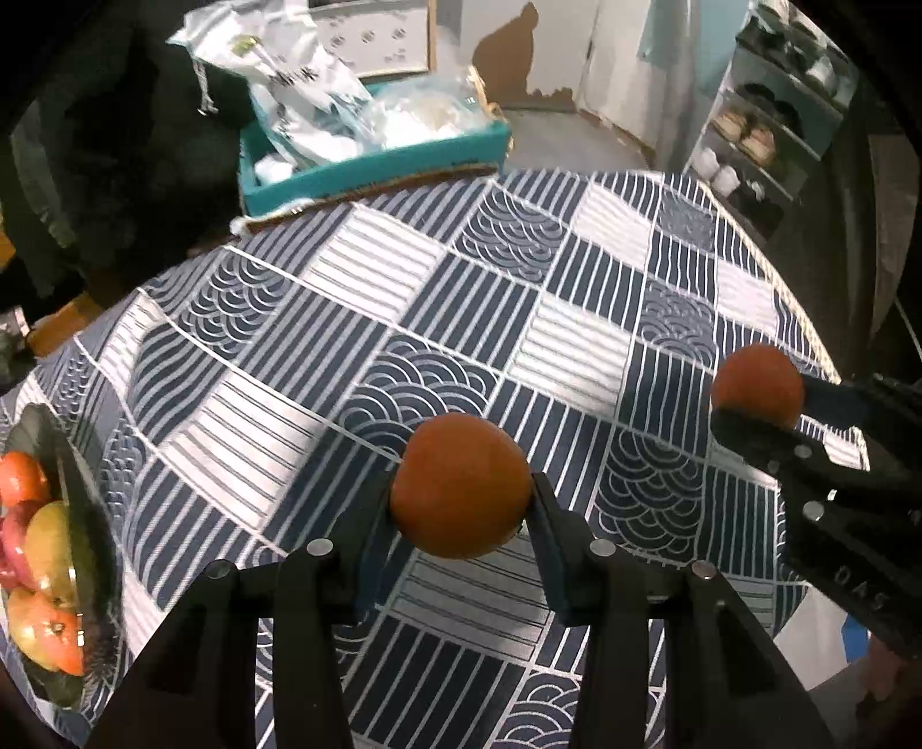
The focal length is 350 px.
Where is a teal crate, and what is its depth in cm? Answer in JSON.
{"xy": [484, 147], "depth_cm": 38.1}
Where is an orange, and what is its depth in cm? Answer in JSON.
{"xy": [462, 482], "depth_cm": 9.3}
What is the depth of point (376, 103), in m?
0.336
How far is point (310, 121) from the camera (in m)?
0.330
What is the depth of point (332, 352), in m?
0.200
